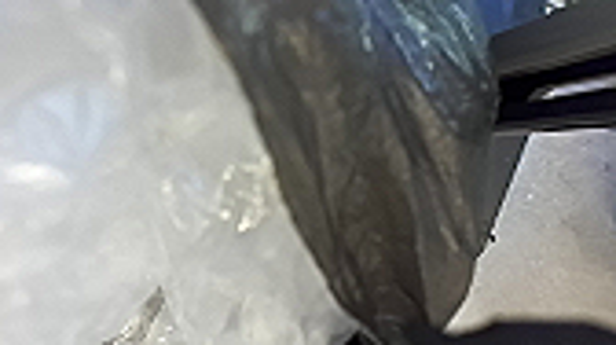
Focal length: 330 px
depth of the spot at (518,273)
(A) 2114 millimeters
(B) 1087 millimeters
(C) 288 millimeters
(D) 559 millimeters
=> (B) 1087 millimeters
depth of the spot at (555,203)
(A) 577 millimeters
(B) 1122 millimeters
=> (B) 1122 millimeters
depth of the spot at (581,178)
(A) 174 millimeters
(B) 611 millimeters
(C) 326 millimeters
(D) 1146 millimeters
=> (D) 1146 millimeters
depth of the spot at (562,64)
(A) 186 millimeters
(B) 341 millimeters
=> (A) 186 millimeters
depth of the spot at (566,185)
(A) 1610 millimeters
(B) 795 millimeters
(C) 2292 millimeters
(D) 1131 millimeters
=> (D) 1131 millimeters
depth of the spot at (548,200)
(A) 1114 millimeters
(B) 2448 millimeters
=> (A) 1114 millimeters
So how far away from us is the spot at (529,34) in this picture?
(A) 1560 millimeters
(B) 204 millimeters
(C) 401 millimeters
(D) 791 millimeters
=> (B) 204 millimeters
